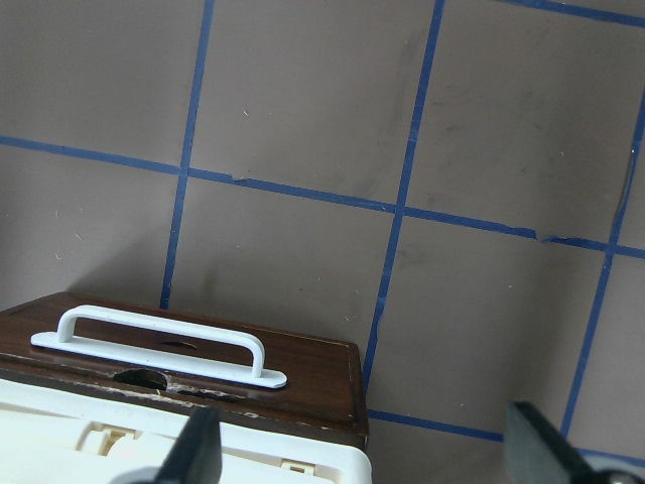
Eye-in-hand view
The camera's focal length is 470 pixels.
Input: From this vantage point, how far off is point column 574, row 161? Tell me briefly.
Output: About 19.9 inches.
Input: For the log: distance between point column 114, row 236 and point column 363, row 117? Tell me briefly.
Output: Somewhere around 12.2 inches.
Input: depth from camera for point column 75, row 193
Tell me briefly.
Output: Around 20.7 inches.
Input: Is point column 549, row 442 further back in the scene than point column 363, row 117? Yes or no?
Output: no
